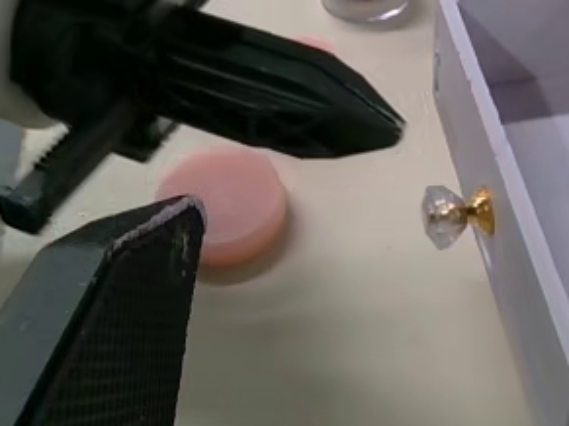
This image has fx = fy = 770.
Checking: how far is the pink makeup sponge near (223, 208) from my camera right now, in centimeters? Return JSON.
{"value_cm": 33.0}

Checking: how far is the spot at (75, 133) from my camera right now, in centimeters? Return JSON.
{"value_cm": 21.6}

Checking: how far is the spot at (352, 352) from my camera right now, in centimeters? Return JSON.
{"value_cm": 29.2}

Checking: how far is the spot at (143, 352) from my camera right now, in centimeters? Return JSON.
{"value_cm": 8.4}

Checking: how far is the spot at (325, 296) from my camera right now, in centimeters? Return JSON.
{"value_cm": 31.0}

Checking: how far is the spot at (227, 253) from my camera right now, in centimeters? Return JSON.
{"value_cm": 31.9}

